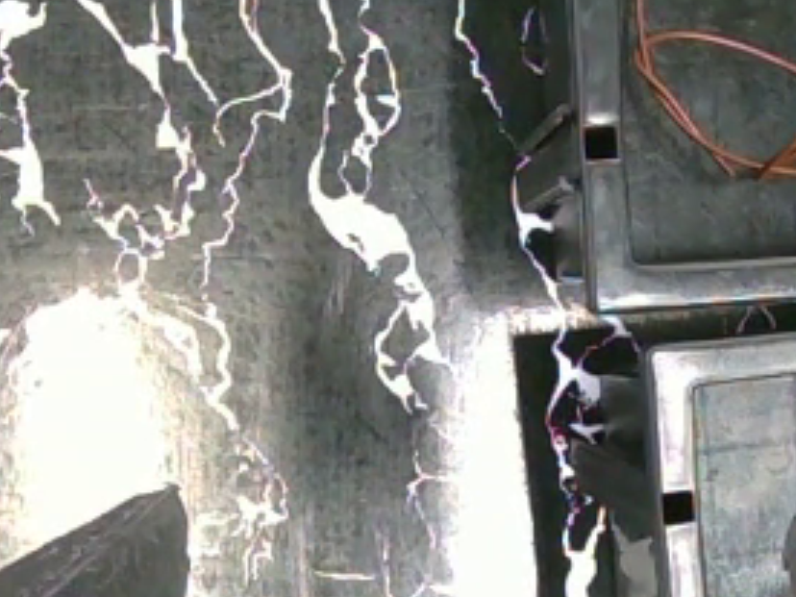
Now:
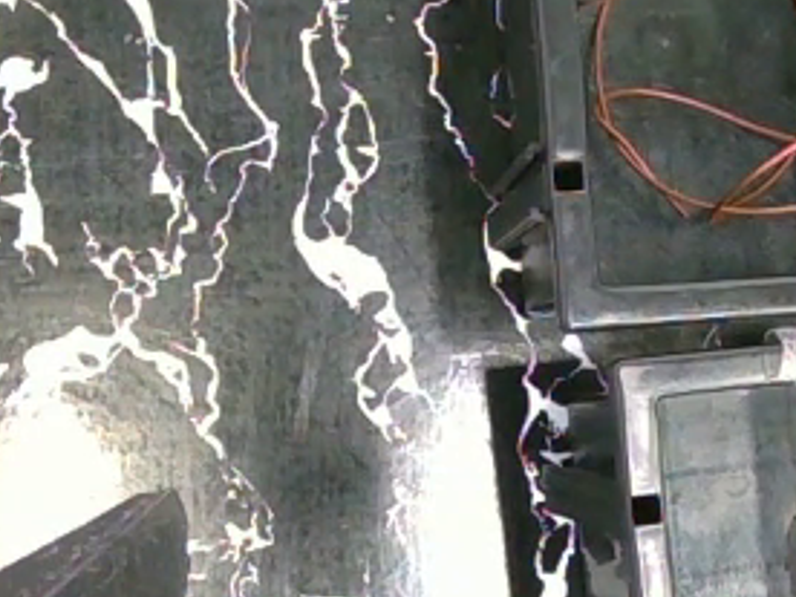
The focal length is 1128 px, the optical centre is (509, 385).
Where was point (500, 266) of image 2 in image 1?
[530, 227]
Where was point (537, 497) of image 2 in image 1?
[566, 472]
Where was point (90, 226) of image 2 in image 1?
[93, 183]
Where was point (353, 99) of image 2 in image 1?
[372, 44]
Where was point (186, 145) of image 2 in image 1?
[193, 95]
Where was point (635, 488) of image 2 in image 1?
[667, 485]
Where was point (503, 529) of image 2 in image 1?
[529, 504]
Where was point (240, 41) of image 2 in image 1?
out of view
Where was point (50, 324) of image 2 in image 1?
[52, 287]
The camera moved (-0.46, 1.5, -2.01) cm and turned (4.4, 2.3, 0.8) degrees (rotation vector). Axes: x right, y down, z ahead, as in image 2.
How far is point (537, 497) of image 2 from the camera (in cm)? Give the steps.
Same point in image 1: (566, 472)
Lens distortion: small
Corrected for the turn = (566, 472) rotated by (-4.4, -2.3, -0.8) degrees = (523, 559)
Parallax in y = 559 − 497 = 62 px
Pixels from centre = 559 − 385 = 174 px
Depth = (focal length × move down − pixels from centre × move ahead) ÷ parallax = (1128 × 1.5 − 174 × (-2.01)) ÷ 62 = (1692 − (-349.74)) ÷ 62 = 2041.74 ÷ 62 = 32.9 cm
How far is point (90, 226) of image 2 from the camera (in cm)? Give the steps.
Same point in image 1: (93, 183)
Lens distortion: small
Corrected for the turn = (93, 183) rotated by (-4.4, -2.3, -0.8) degrees = (43, 275)
Parallax in y = 275 − 226 = 49 px
Pixels from centre = 275 − 385 = -110 px
Depth = (focal length × move down − pixels from centre × move ahead) ÷ parallax = (1128 × 1.5 − (-110) × (-2.01)) ÷ 49 = (1692 − 221.1) ÷ 49 = 1470.9 ÷ 49 = 30.0 cm
